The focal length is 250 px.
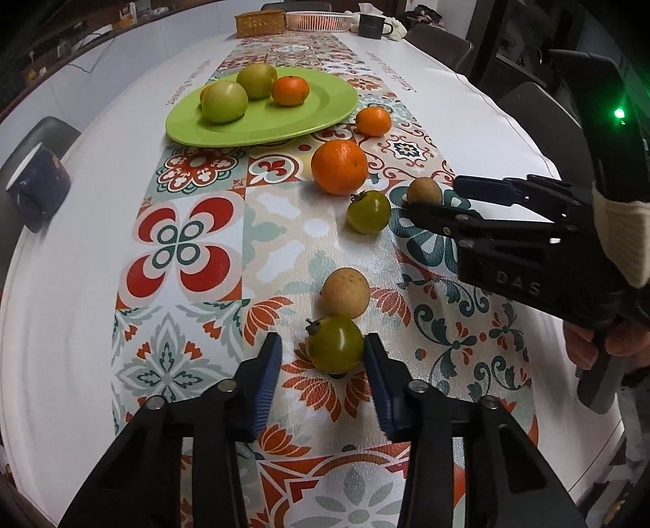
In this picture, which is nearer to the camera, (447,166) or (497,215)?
(497,215)

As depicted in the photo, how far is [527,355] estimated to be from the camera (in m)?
0.131

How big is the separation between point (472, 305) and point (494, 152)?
0.797ft

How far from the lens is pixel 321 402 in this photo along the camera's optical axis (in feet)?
0.388

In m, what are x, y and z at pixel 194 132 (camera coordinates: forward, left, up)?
(0.190, 0.124, 0.139)

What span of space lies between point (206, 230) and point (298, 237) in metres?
0.066

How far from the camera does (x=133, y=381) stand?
111mm

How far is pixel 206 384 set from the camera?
0.385 feet

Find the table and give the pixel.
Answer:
(81,252)

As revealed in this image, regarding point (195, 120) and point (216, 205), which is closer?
point (216, 205)

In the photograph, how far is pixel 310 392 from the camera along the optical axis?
0.120 m

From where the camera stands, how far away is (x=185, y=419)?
0.063 m

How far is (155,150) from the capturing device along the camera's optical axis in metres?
0.203

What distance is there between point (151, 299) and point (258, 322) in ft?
0.252

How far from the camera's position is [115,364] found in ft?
0.373

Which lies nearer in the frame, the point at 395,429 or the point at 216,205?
the point at 395,429

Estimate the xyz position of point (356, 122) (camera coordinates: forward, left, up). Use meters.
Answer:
(0.205, -0.032, 0.147)

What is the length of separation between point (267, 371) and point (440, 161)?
0.783 ft
